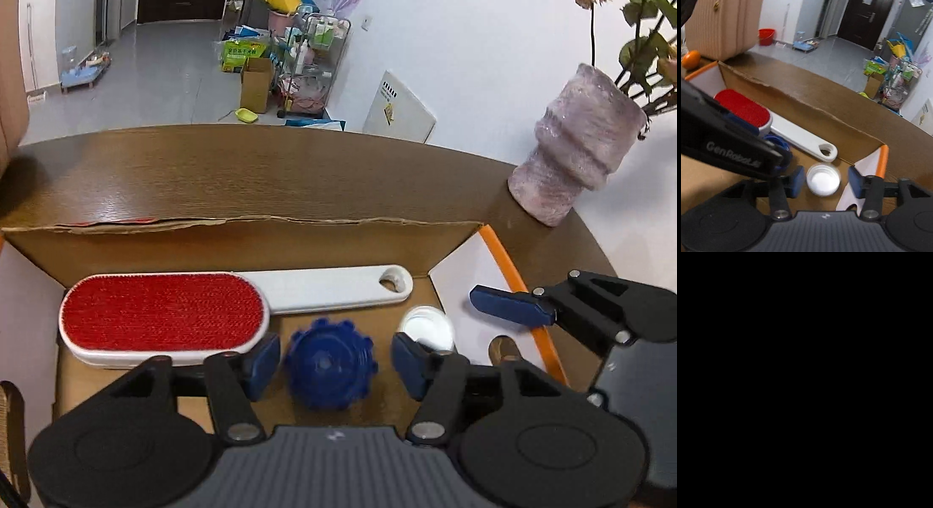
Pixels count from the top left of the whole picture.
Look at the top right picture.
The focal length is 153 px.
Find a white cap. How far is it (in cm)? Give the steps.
Location: (823, 179)
Endpoints: (823, 163), (823, 196)
Apparent size = 196 - 163 = 33 px
Actual size ~ 4.2 cm
Distance = focal length * actual size / apparent size = 153 * 4.2 / 33 = 19.5 cm
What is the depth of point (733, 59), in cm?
36.0
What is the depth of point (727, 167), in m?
0.068
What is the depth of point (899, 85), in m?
1.618
